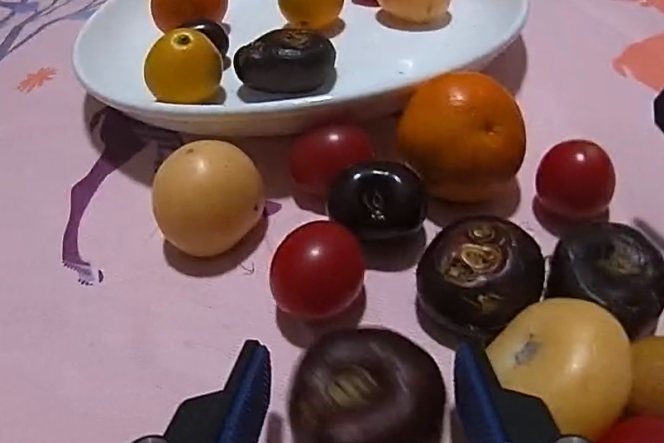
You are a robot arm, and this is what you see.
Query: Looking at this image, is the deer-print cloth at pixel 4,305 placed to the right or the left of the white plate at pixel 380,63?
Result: Left
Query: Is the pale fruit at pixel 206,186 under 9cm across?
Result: Yep
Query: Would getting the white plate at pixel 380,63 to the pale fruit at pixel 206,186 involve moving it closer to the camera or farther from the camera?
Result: Closer
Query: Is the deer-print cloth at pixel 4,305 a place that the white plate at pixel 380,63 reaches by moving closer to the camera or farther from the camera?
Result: Closer
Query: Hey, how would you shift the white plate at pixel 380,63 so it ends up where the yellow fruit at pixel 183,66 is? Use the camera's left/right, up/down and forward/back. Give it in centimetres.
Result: 8.8cm to the left, 1.2cm down, 4.0cm back
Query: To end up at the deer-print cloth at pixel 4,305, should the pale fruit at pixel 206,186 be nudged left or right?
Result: Left
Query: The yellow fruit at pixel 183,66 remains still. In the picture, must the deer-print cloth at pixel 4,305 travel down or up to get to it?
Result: Up
